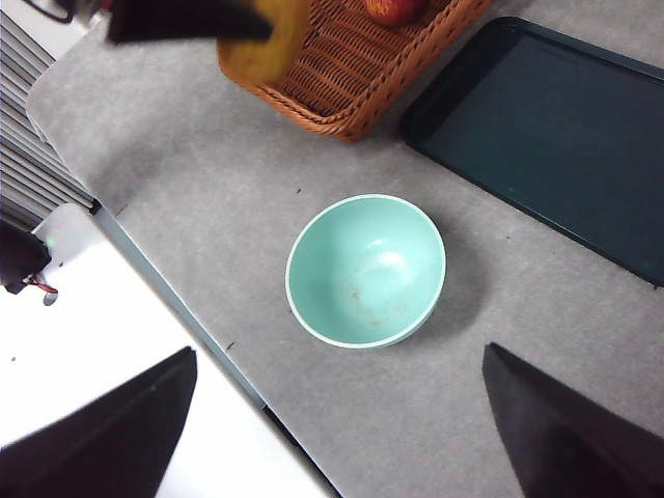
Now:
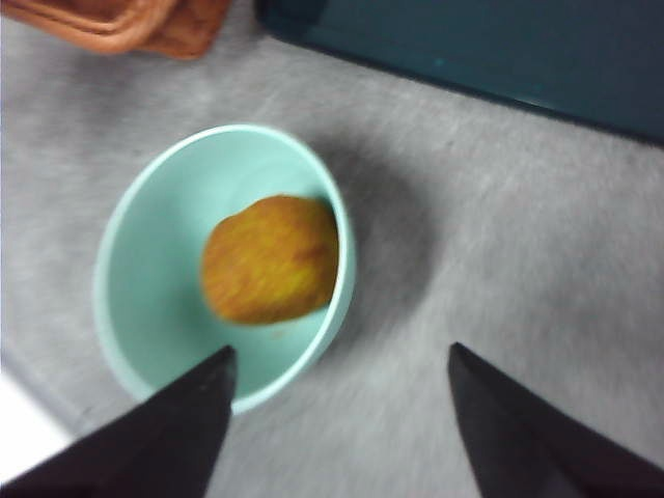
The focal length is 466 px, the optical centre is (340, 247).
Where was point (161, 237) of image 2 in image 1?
[322, 247]
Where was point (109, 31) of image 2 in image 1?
[321, 122]
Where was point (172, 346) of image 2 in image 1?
[317, 312]
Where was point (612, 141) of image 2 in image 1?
[603, 260]
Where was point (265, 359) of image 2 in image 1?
[368, 334]
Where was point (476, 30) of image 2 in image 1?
[538, 176]
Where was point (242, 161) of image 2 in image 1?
[382, 216]
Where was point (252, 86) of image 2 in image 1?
[387, 170]
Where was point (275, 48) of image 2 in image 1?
[406, 150]
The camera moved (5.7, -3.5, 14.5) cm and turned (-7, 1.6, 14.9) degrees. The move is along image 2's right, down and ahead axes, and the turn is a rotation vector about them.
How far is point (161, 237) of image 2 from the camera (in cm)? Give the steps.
In image 1: (322, 247)
Lens distortion: small
Without the rotation = (322, 247) rotated by (7, -1.6, -14.9) degrees = (302, 197)
Shift in x = 302 - 161 = 141 px
Pixels from centre = 302 - 340 = -38 px
Depth = (focal length * move right - pixels from centre * move ahead) / shift = (466 * 5.7 - (-38) * 14.5) / 141 = (2656.2 - (-551)) / 141 = 3207.2 / 141 = 22.7 cm
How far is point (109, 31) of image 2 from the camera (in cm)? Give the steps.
In image 1: (321, 122)
Lens distortion: small
Without the rotation = (321, 122) rotated by (7, -1.6, -14.9) degrees = (267, 70)
Shift in x = 267 - 109 = 158 px
Pixels from centre = 267 - 340 = -73 px
Depth = (focal length * move right - pixels from centre * move ahead) / shift = (466 * 5.7 - (-73) * 14.5) / 158 = (2656.2 - (-1058.5)) / 158 = 3714.7 / 158 = 23.5 cm
